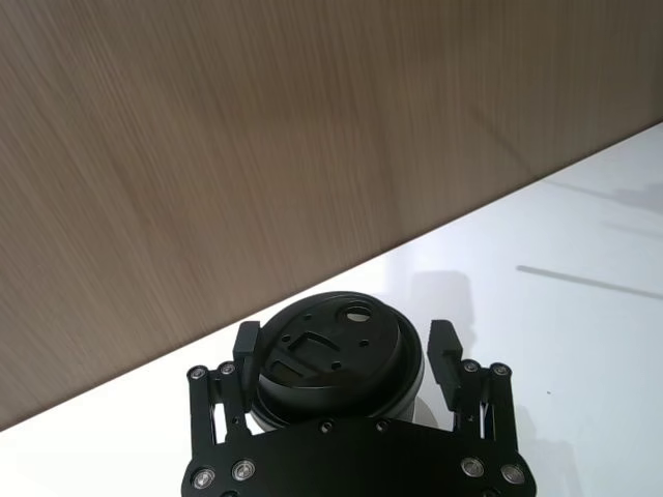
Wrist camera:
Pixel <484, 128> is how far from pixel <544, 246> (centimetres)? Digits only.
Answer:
15.5
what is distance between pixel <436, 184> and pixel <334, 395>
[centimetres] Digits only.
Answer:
35.0
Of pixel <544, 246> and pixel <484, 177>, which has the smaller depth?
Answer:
pixel <544, 246>
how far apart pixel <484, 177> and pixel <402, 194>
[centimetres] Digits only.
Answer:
11.6
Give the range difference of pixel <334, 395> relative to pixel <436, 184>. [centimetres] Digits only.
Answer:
-30.5
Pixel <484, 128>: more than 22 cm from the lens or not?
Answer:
Yes
